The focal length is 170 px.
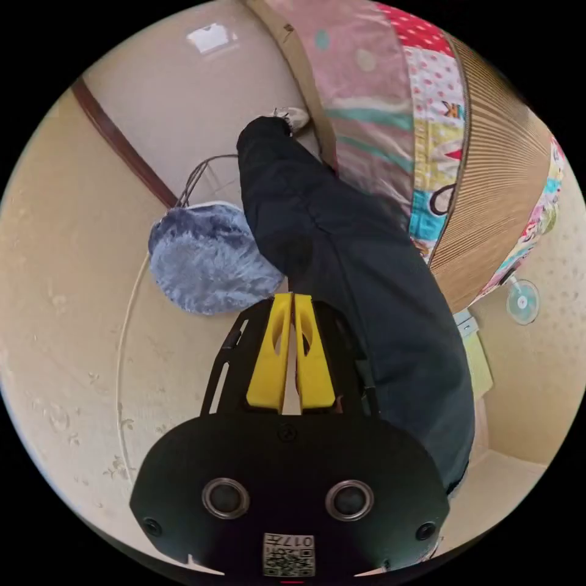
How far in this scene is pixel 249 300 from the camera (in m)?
0.58

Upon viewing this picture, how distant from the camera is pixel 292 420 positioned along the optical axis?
50 millimetres
